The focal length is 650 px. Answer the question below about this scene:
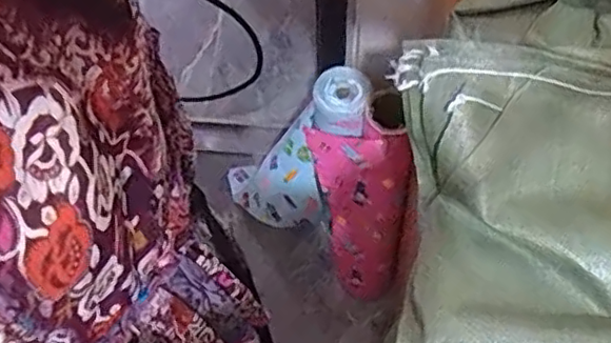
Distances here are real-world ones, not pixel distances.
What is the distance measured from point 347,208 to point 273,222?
0.645 feet

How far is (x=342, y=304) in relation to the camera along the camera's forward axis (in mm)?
1419

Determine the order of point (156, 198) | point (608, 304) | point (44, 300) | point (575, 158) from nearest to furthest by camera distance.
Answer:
point (44, 300), point (156, 198), point (608, 304), point (575, 158)

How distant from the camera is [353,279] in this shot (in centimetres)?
139.8

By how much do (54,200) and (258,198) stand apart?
1.160 metres

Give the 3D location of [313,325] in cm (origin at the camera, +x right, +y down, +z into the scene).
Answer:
(1.8, 34.2, 144.5)

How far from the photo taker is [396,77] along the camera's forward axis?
68.2 centimetres

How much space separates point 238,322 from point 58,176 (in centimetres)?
39.8

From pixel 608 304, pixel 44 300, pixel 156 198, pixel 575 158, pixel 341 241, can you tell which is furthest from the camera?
pixel 341 241

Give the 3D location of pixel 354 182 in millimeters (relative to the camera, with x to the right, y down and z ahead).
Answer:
(92, 21, 1228)

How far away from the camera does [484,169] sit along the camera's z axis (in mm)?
661

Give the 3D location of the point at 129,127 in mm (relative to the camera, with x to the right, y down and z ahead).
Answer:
(-83, -21, 307)

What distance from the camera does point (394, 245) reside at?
1.280 meters

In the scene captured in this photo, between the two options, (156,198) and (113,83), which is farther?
(156,198)

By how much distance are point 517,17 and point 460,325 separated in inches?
12.58

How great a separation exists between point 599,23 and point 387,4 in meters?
0.487

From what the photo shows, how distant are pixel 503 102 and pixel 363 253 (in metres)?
0.740

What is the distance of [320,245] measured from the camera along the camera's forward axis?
143.2cm

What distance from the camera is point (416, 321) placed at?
1.943 ft

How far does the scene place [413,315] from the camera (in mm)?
599

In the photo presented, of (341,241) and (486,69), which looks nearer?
(486,69)

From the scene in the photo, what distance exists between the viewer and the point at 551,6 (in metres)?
0.654

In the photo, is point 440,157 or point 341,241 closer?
point 440,157
